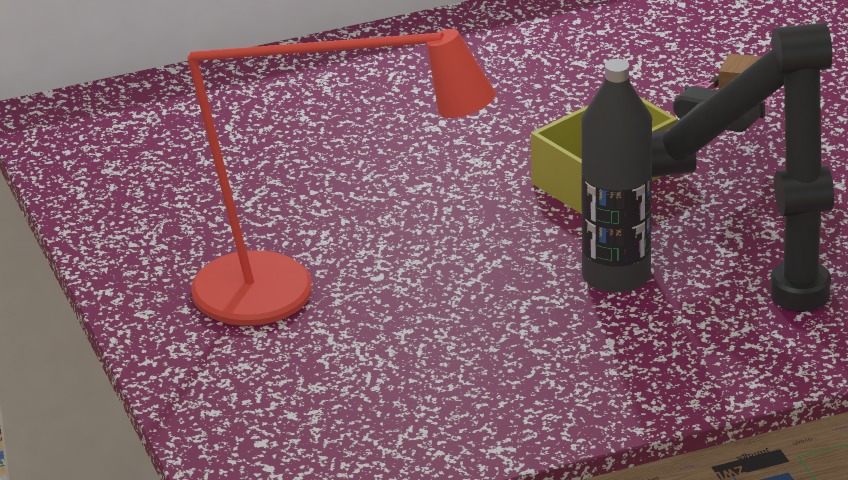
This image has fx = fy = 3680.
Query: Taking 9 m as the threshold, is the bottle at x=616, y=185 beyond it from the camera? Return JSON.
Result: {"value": false}
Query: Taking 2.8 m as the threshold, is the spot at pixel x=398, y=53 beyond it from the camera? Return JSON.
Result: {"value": true}
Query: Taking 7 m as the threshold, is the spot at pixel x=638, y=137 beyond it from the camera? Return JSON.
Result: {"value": false}
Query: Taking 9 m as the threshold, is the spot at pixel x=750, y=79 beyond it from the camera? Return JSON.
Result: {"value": false}
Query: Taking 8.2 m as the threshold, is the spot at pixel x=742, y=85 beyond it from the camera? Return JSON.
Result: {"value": false}
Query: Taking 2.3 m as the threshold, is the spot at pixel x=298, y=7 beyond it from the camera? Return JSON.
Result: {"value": true}
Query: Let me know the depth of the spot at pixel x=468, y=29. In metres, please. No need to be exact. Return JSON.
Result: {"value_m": 5.2}
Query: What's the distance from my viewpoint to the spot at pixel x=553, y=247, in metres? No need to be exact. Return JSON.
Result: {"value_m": 4.8}
